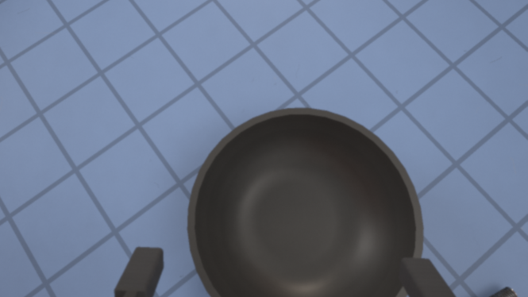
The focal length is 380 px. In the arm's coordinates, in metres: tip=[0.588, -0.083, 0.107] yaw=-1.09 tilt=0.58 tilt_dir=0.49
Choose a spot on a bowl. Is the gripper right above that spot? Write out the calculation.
Bowl: pixel (303, 226)
Spot straight below the gripper: (271, 255)
Error right in the image: about 0.014 m
Error up in the image: about 0.013 m
Image right, in the arm's axes = (cos(yaw), sin(yaw)) = (cos(-1.09), sin(-1.09)) = (0.462, -0.887)
Image up, in the arm's axes = (-sin(yaw), cos(yaw)) = (0.887, 0.462)
Move = error right * image right + error up * image up = 0.014 * (0.462, -0.887) + 0.013 * (0.887, 0.462) = (0.018, -0.006) m
New position = tip + move = (0.588, -0.083) + (0.018, -0.006) = (0.606, -0.089) m
Distance to move = sqrt(0.018^2 + (-0.006)^2) = 0.019 m
Lined up (within 0.02 m)? 0.019 < 0.02, so yes
